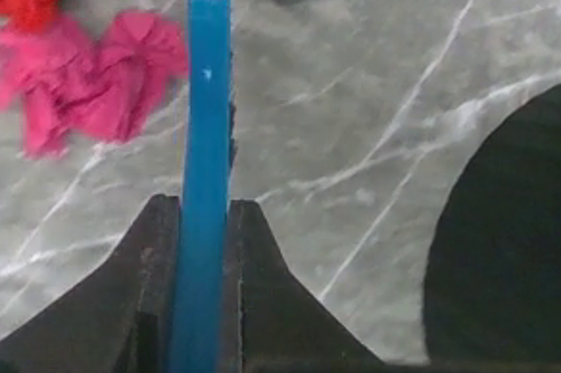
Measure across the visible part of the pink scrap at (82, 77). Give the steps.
Actual size ~ 3.8 cm
Opposite edges: (73, 19), (93, 137)
Size in pixels = sqrt((93 - 73)**2 + (137 - 19)**2) = 120 px
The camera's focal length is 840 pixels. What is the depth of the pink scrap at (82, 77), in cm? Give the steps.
Depth = focal length * actual size / size in pixels = 840 * 3.8 / 120 = 26.6 cm
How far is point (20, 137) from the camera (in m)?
0.276
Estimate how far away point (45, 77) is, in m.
0.257
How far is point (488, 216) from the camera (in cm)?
32.1
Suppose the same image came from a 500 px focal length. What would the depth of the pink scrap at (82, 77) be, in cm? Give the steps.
Depth = focal length * actual size / size in pixels = 500 * 3.8 / 120 = 15.8 cm
